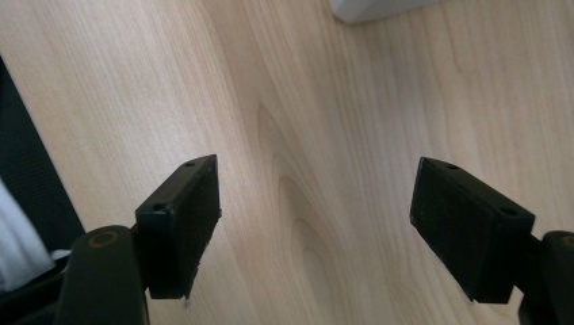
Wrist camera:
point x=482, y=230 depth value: 69 mm
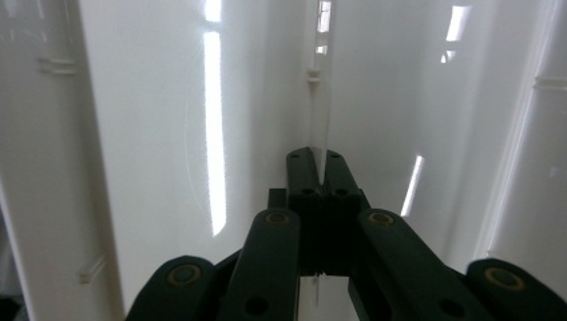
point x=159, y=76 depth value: 141 mm
